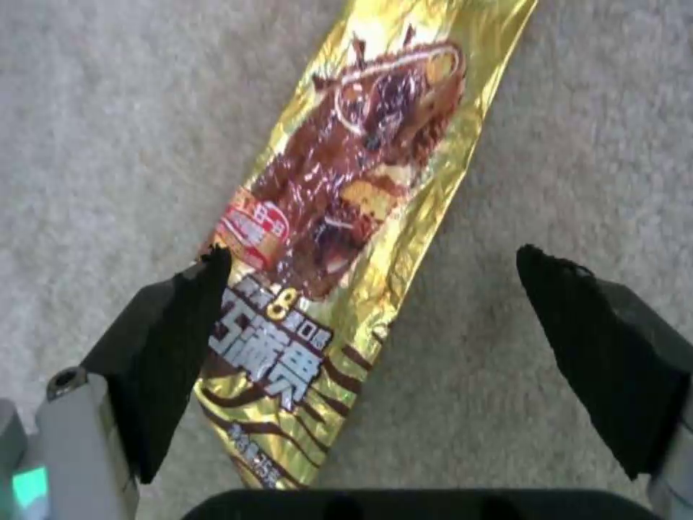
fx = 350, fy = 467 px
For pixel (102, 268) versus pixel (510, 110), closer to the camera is pixel (510, 110).
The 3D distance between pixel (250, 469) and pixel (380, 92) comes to four inches.
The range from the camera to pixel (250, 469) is four inches.
